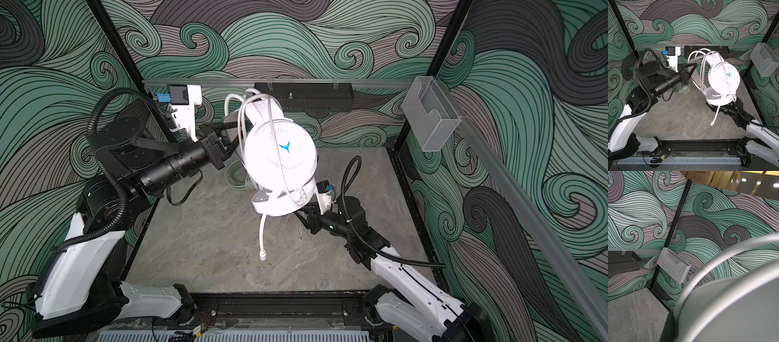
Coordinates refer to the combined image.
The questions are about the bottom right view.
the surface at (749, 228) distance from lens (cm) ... 66.6
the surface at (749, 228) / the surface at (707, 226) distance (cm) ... 25.1
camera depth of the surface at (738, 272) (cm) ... 70.2
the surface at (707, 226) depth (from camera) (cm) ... 76.7
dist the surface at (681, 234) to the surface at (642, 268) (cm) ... 42.5
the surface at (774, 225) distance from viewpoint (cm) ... 61.8
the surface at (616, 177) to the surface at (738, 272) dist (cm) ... 80.9
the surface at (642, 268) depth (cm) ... 81.2
